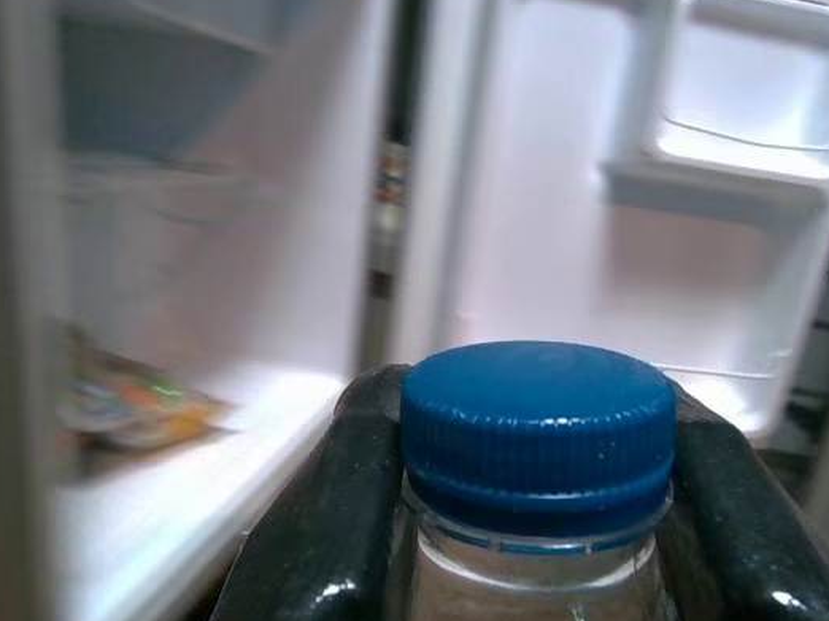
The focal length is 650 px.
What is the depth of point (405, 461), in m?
0.07
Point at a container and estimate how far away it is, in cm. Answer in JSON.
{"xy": [537, 445], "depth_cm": 6.0}
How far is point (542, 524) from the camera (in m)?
0.06
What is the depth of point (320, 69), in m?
0.55
